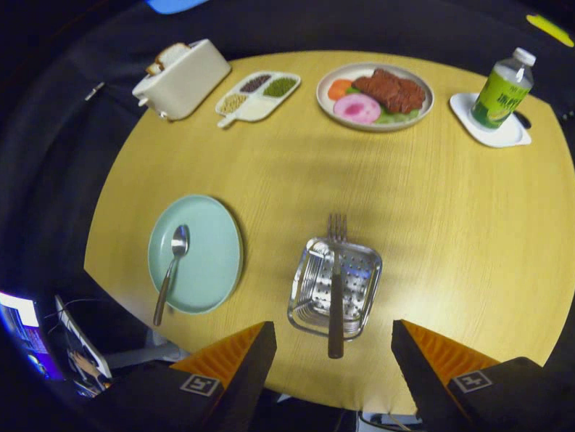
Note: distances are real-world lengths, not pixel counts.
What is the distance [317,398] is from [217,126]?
59.8cm

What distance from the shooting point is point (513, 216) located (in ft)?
0.769

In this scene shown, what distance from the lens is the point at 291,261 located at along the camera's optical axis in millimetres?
323

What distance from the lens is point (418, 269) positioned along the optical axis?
10.43 inches

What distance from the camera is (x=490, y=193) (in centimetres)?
25.8

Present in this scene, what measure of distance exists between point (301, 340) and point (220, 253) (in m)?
0.192

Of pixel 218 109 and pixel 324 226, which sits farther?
pixel 218 109

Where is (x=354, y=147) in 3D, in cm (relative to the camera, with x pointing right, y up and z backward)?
(10.1, 12.5, -35.0)

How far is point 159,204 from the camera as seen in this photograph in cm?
45.1

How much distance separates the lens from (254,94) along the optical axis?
1.465 feet

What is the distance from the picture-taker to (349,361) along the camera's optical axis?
25.3cm

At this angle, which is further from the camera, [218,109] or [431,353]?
[218,109]

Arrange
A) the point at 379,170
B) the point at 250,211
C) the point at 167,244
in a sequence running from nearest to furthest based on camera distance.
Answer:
the point at 379,170
the point at 250,211
the point at 167,244

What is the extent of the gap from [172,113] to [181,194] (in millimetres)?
264

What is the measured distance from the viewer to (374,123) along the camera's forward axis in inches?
13.36

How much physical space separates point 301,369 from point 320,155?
1.217 feet

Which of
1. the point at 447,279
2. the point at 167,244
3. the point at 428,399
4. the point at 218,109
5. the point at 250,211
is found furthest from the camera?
the point at 218,109

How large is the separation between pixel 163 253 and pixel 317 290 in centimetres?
29.8

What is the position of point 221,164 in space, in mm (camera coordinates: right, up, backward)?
(-126, 110, -425)

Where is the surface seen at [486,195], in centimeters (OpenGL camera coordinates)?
(28.9, 4.4, -26.0)

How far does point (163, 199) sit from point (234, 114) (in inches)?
9.49

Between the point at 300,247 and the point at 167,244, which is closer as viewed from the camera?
the point at 300,247

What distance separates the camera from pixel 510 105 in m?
0.195
